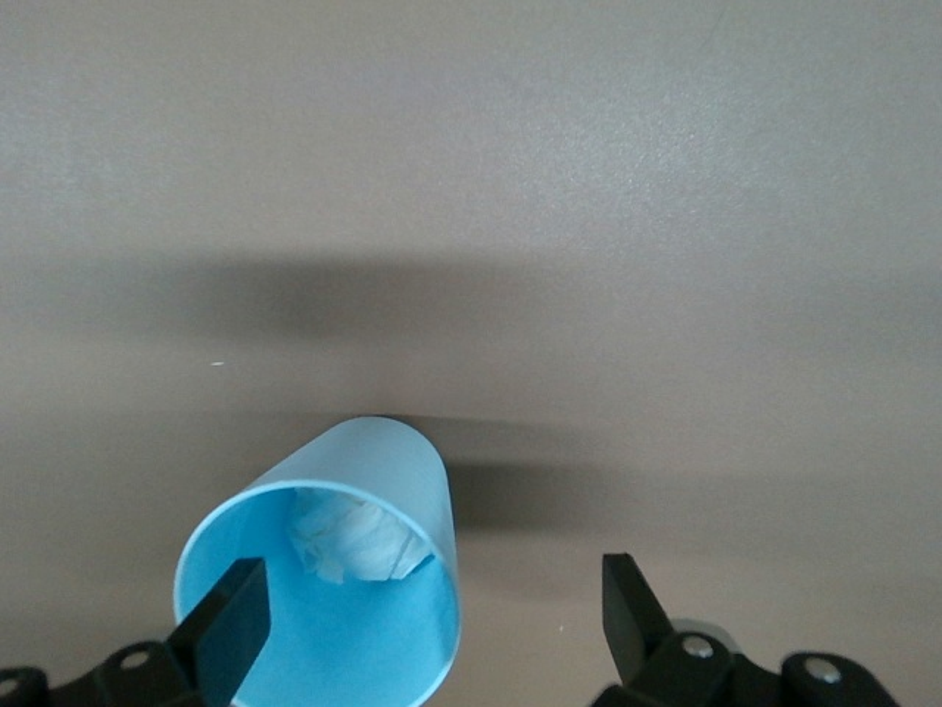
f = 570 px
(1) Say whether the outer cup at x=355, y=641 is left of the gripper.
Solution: Yes.
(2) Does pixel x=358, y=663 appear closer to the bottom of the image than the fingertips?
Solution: Yes.
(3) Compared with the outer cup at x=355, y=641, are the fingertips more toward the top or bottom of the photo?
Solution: Top.
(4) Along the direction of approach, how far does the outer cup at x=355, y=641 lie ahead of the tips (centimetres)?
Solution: 1.3
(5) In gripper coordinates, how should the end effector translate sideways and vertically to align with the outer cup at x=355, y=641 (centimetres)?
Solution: left by 2.7, down by 3.3
